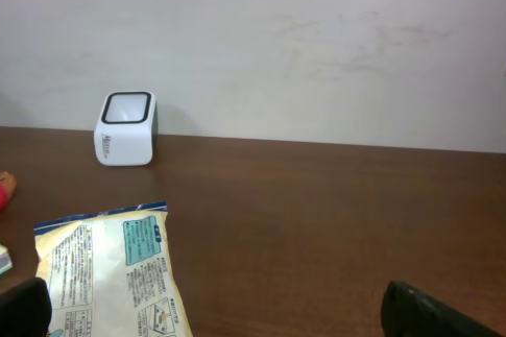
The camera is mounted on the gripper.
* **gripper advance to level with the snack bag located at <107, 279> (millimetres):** 154
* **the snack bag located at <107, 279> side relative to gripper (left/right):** left
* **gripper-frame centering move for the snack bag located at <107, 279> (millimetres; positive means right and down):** [-92, 133]
